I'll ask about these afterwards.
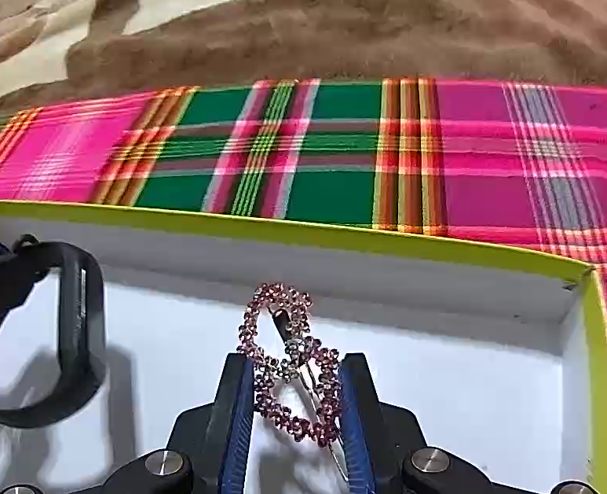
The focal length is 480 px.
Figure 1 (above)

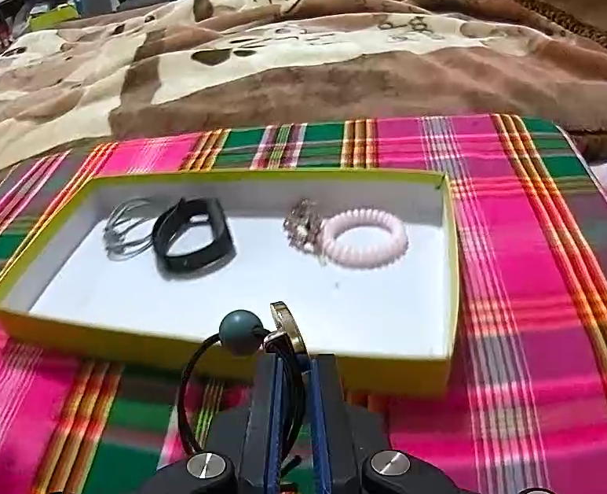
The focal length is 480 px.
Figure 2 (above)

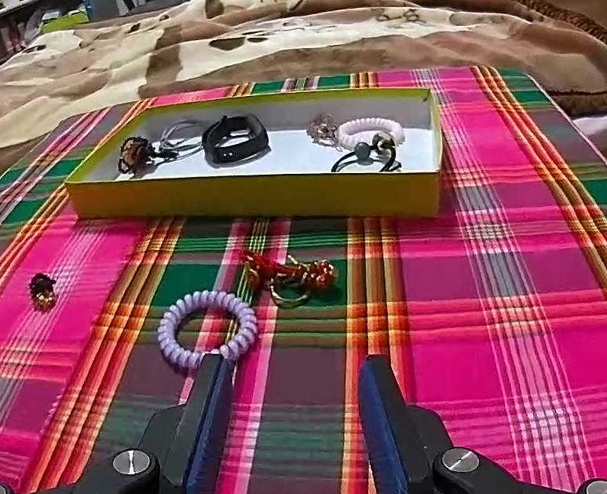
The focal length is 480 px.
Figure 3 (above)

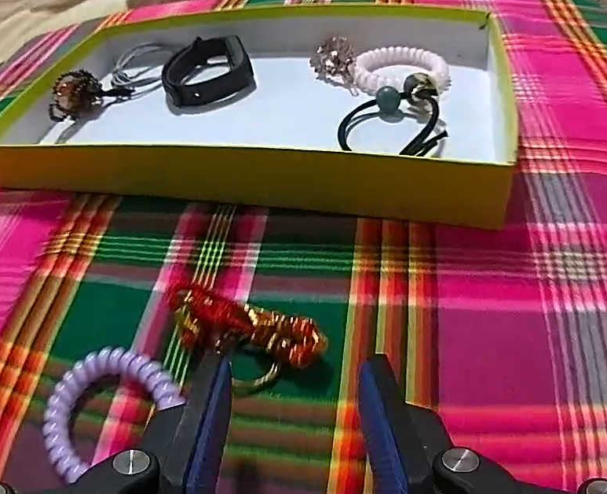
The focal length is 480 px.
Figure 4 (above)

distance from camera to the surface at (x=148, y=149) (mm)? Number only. 194
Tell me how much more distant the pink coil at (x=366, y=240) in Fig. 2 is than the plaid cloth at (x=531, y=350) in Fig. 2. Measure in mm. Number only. 85
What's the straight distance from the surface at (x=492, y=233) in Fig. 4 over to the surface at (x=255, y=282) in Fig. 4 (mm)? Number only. 95
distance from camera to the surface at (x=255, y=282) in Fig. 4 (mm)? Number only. 181
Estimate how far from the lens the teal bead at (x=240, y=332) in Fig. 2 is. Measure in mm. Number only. 129
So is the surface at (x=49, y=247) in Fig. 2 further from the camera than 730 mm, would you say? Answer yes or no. no
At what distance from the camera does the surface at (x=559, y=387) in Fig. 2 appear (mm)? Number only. 211
